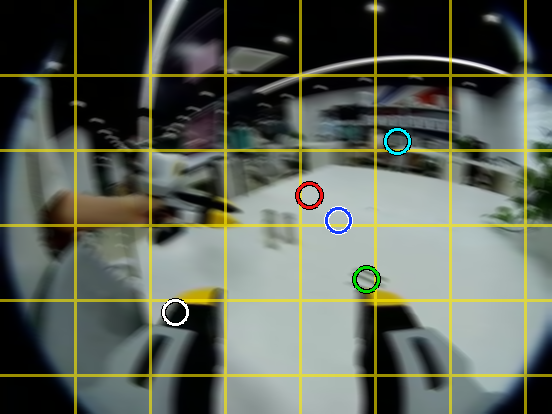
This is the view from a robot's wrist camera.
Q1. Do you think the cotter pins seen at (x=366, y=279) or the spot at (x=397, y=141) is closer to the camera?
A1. The cotter pins seen at (x=366, y=279).

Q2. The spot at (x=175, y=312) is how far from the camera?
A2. 95 mm.

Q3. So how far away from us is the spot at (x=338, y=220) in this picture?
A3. 455 mm.

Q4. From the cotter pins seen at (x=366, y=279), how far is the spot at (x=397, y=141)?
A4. 5325 mm.

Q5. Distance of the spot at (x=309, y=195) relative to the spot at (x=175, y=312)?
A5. 602 mm.

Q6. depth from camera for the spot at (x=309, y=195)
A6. 661 mm.

